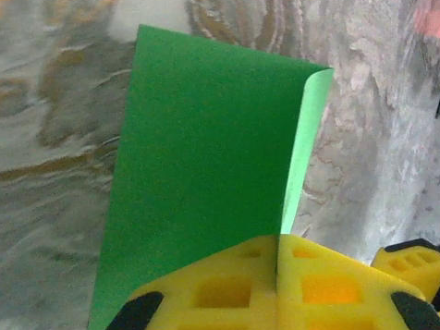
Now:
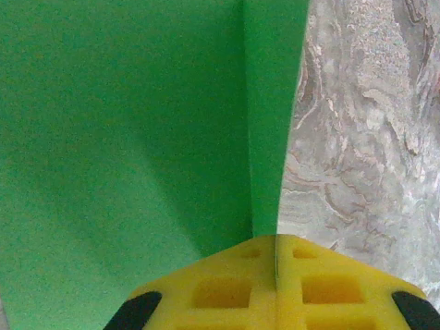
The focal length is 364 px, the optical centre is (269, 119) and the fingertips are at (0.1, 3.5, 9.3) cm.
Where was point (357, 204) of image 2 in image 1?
[332, 180]
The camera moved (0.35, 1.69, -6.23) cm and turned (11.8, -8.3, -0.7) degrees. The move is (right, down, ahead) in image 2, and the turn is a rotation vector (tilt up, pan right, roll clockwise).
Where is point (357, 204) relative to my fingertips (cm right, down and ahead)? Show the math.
Match in image 1: (332, 180)
Lens distortion: small
With the camera's turn undone = (332, 180) rotated by (-11.8, 8.3, 0.7) degrees = (393, 266)
Parallax in y = 266 − 204 = 62 px
Pixels from centre = 266 − 119 = 147 px
Depth = (focal length × move down − pixels from centre × move ahead) ÷ parallax = (364 × 1.69 − 147 × (-6.23)) ÷ 62 = (615.16 − (-915.81)) ÷ 62 = 1530.97 ÷ 62 = 24.7 cm
Right of the camera = (x − centre x) × depth ÷ focal length = (357 − 269) × 24.7 ÷ 364 = 6.0 cm
Down from the camera = (y − centre y) × depth ÷ focal length = (204 − 119) × 24.7 ÷ 364 = 5.8 cm
From the fingertips = (right, down, depth) − fingertips = (6.0, 5.8, 24.7) − (0.1, 3.5, 9.3) = (5.9, 2.3, 15.4) cm
Is that point where the fingertips would close? no
